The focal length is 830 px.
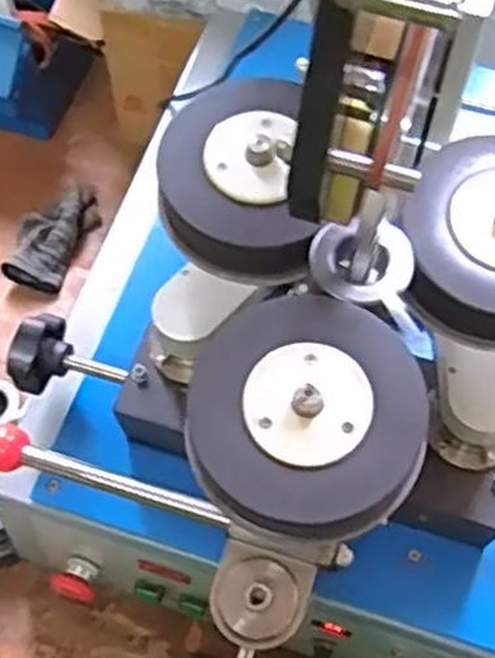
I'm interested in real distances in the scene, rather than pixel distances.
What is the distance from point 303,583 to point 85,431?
0.829 ft

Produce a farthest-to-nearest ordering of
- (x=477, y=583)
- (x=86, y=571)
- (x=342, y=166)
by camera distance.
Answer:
(x=86, y=571)
(x=477, y=583)
(x=342, y=166)

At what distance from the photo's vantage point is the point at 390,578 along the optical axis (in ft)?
2.148

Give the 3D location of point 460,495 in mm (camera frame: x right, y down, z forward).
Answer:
(156, 121, 597)

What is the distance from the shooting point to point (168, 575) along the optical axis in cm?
69.5

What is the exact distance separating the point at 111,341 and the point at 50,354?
81 mm

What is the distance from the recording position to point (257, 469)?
0.450 m

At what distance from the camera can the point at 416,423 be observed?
45.3 centimetres

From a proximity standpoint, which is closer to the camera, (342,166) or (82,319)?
(342,166)

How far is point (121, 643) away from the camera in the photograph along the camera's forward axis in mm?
790

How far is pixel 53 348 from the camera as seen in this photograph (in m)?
0.658

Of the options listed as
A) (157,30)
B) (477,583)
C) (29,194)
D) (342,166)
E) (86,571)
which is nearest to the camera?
(342,166)

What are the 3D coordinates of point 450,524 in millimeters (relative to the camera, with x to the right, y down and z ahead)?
(158, 153, 639)

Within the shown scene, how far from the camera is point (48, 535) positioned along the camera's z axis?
741mm

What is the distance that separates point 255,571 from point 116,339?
0.908 feet

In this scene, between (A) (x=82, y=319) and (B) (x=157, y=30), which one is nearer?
(A) (x=82, y=319)

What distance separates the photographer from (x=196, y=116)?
536mm

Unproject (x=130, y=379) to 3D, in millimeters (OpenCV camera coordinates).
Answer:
(-88, 38, 636)

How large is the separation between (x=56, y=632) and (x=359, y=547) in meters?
0.319

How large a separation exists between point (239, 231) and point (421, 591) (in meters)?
0.329

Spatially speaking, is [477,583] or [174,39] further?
[174,39]

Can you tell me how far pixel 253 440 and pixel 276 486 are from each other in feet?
0.090

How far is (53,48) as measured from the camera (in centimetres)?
103.2
